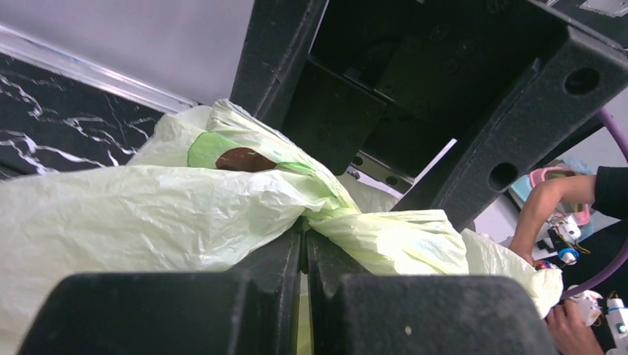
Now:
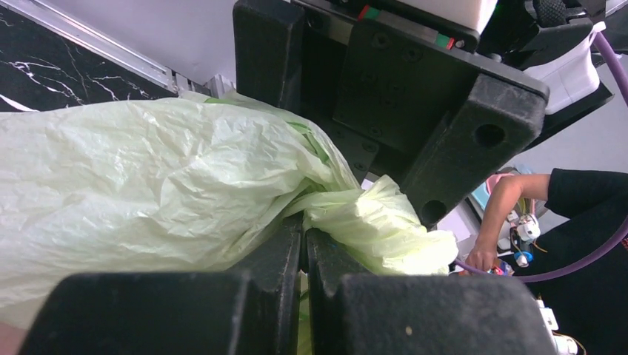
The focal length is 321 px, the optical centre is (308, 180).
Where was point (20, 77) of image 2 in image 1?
[72, 132]
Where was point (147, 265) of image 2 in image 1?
hidden
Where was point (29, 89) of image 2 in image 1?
[79, 142]
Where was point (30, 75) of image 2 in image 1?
[80, 129]
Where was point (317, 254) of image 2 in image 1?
on the gripper
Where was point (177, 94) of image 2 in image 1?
hidden
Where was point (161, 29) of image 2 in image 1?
[186, 69]
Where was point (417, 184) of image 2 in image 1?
moved
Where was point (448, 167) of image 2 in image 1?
moved
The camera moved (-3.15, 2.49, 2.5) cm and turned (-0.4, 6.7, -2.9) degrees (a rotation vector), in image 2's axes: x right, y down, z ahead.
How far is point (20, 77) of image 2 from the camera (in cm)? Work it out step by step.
Same point in image 1: (72, 132)
Lens distortion: small
Corrected for the turn = (72, 132) rotated by (0.4, -6.7, 2.9) degrees = (11, 111)
Disparity in y = 111 − 77 = 34 px
Pixels from centre = 111 − 180 = -69 px
Depth = (focal length × move down − pixels from centre × move ahead) / disparity = (321 × 2.49 − (-69) × 2.5) / 34 = (799.29 − (-172.5)) / 34 = 971.79 / 34 = 28.6 cm
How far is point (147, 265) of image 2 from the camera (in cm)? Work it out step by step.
Same point in image 1: hidden, so can't triangulate
Estimated depth ≈ 10.5 cm
